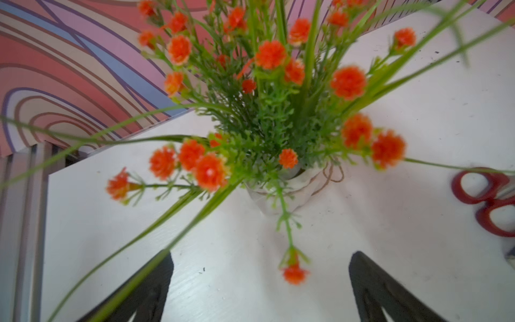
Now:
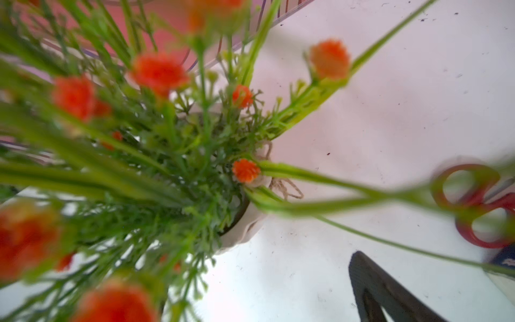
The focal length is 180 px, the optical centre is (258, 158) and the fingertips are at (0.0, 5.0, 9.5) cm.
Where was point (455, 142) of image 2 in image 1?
[467, 151]
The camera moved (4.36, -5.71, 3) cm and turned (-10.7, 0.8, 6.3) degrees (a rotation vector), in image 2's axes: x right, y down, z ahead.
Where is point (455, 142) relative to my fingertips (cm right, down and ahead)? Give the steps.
In image 1: (467, 151)
Lens distortion: small
Without the rotation = (467, 151) rotated by (10.7, -0.8, -6.3) degrees = (465, 94)
Disparity in y = 94 - 142 = -48 px
Pixels from centre = 94 - 158 = -64 px
Depth = (focal length × move down - pixels from centre × move ahead) / disparity = (180 × (-5.71) - (-64) × 3) / (-48) = (-1027.8 - (-192)) / (-48) = -835.8 / (-48) = 17.4 cm
Right of the camera = (x - centre x) × depth / focal length = (455 - 258) × 17.4 / 180 = 19.0 cm
Down from the camera = (y - centre y) × depth / focal length = (142 - 158) × 17.4 / 180 = -1.5 cm
From the fingertips = (right, down, depth) - fingertips = (19.0, -1.5, 17.4) - (0.0, 5.0, 9.5) = (19.0, -6.5, 7.9) cm
Is that point where the fingertips would close? no
